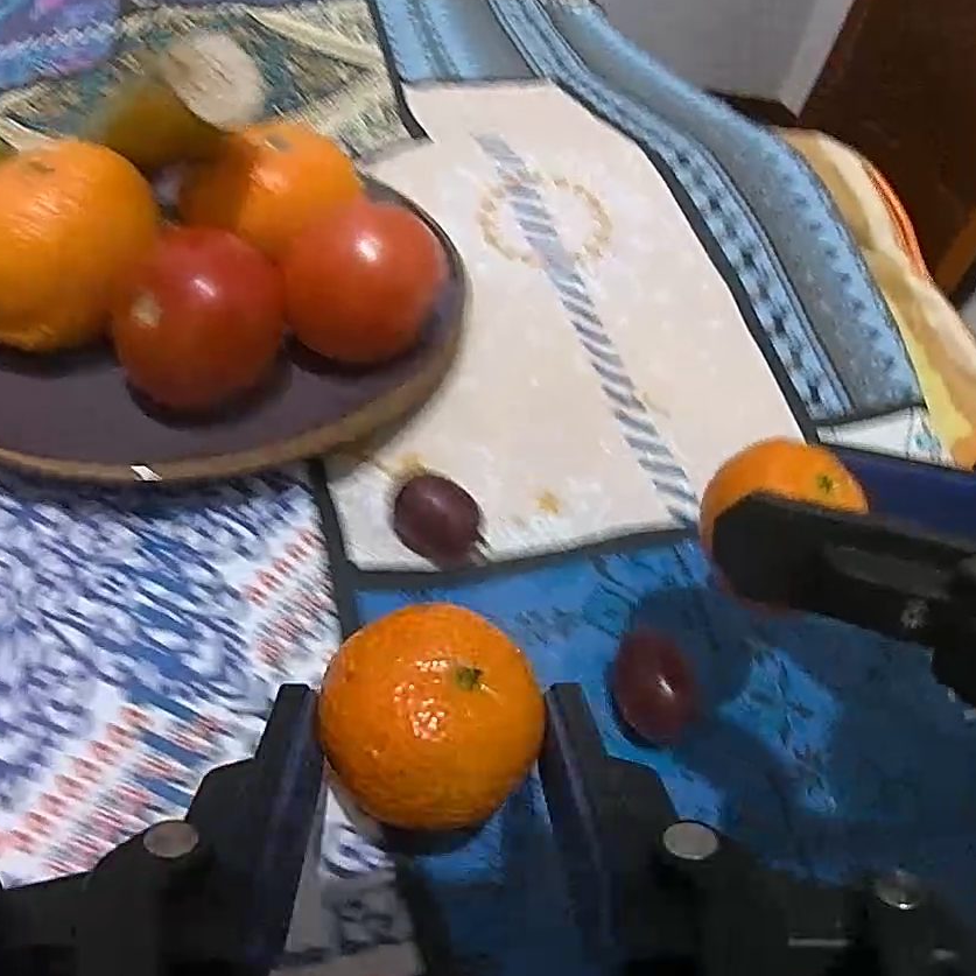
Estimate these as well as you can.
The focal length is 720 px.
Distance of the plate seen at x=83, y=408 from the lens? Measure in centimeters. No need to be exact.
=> 18
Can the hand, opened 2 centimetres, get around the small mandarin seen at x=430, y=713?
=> No.
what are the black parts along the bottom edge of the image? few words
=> the gripper's jaws
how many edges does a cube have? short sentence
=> A cube has 12 edges.
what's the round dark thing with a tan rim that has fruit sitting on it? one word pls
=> Plate
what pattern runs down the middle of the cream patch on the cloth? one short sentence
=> A band of diagonal grey-blue and white stripes runs down it.
